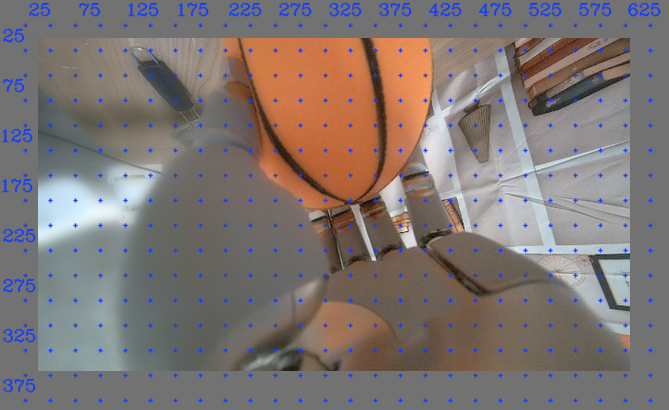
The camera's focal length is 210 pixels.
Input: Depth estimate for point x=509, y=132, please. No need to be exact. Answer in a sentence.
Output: The depth of point x=509, y=132 is 443 mm.
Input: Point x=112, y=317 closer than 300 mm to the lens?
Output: No
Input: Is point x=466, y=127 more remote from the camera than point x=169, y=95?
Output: Yes
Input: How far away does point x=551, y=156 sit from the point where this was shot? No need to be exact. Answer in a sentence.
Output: From the viewpoint of this photo, point x=551, y=156 is 398 mm away.
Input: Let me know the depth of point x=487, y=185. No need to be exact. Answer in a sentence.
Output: The distance from the camera to point x=487, y=185 is 498 mm.
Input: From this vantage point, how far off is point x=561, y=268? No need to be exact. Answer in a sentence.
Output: The estimated depth of point x=561, y=268 from the camera is 419 mm.
